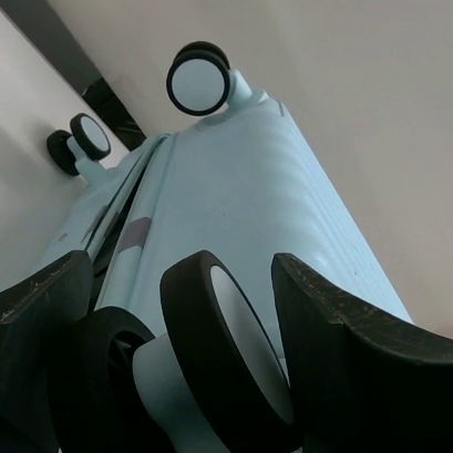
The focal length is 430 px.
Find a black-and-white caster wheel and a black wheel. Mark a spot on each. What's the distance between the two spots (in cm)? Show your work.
Black-and-white caster wheel: at (198, 74), depth ≈ 34.4 cm
Black wheel: at (60, 154), depth ≈ 47.5 cm
Gap across the image ≈ 15.8 cm
Depth gap = 47.5 - 34.4 = 13.1 cm
Total distance = √(gap across the image² + depth gap²) = √(15.8² + 13.1²) = 20.5 cm
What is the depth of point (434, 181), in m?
0.682
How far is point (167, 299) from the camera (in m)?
0.099
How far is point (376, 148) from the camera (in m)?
0.657
